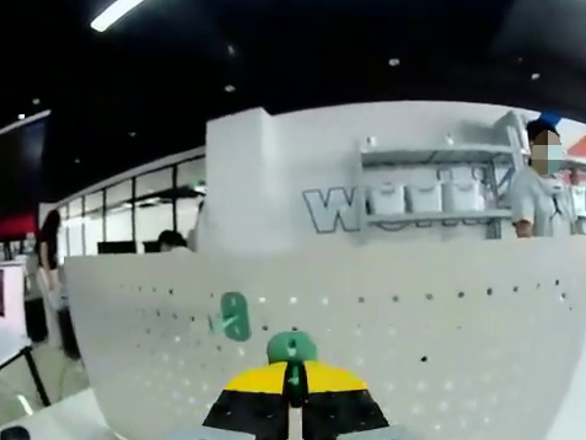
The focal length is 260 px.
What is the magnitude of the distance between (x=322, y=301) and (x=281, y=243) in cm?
263.7

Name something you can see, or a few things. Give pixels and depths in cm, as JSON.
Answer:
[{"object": "mounted hook", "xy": [232, 316], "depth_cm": 20.8}, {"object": "plate", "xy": [450, 331], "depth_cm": 15.8}, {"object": "green hook assembly", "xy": [294, 349], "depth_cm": 11.5}]

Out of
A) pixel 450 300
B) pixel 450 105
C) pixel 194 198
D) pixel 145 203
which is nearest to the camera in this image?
pixel 450 300

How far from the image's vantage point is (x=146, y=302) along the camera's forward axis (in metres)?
0.244

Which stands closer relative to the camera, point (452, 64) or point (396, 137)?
point (452, 64)

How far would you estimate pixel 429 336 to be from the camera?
0.162 metres

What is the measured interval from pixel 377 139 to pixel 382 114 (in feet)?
0.999

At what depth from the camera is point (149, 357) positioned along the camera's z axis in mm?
245

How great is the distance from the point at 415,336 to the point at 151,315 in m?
0.260

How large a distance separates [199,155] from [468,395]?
4.004 metres

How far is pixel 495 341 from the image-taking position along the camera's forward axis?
0.144 m

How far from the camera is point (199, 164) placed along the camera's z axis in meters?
3.681

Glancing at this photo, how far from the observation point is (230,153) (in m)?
2.755

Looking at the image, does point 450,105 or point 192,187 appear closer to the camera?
point 450,105

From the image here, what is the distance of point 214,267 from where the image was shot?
217 mm

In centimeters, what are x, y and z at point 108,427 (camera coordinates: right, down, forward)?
(-39.0, 41.8, 30.3)

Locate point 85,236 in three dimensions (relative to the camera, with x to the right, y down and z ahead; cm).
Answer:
(-470.5, 25.9, 452.1)

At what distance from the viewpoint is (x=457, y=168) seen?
230.4cm
